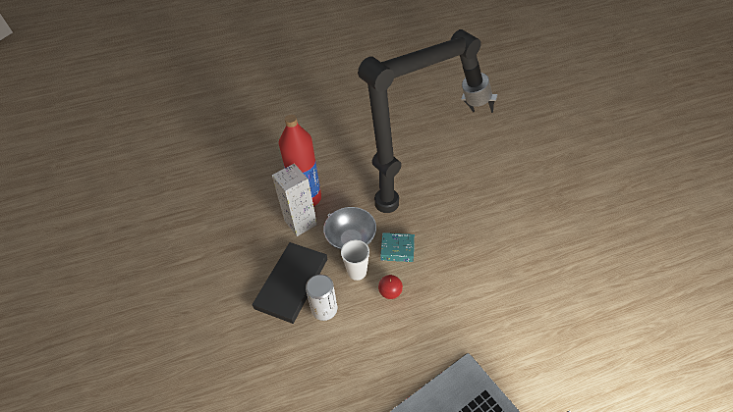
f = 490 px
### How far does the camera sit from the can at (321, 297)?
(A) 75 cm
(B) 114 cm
(B)

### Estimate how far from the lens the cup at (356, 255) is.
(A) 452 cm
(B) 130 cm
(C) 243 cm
(B)

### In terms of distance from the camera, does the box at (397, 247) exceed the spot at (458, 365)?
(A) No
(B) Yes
(B)

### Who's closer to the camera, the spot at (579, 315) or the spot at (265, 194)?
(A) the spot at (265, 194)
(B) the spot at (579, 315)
(B)

